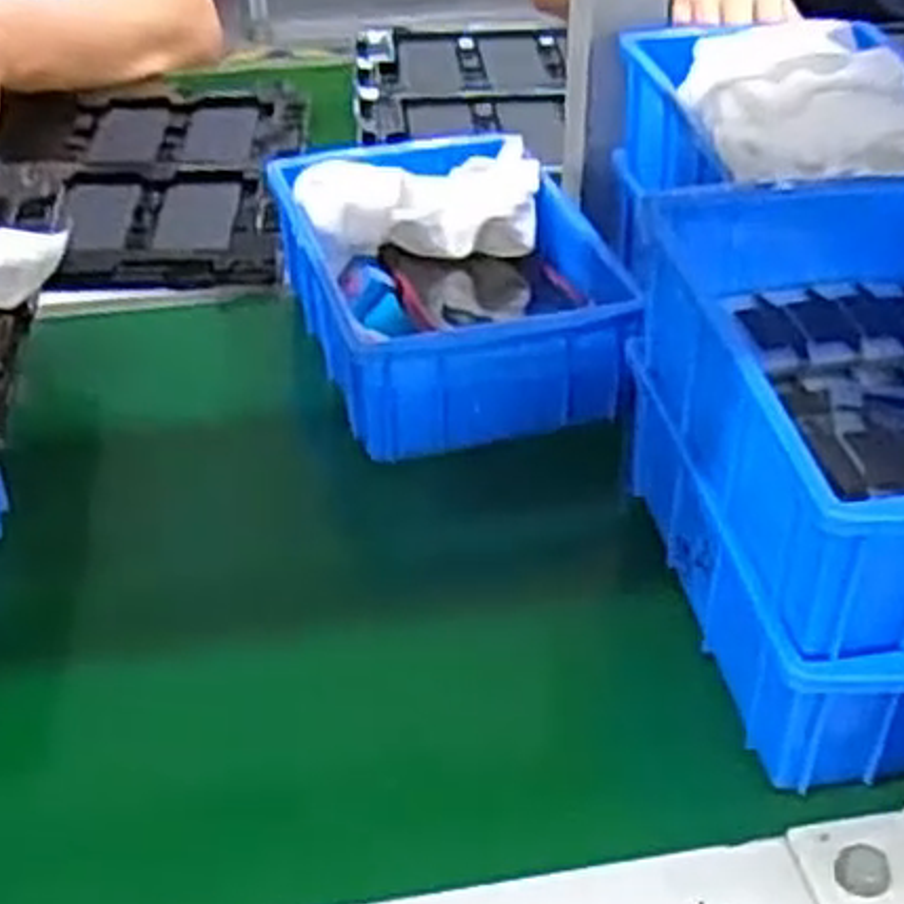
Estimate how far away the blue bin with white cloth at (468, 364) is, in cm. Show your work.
Opposite edges: (307, 333), (624, 269)
Real span: about 15.4 cm
Span in the image = sqrt((624 - 307)^2 + (333 - 269)^2) = 323 px
Focal length: about 1390 px
Depth = focal length * real span / span in the image = 1390 * 15.4 / 323 = 66.3 cm
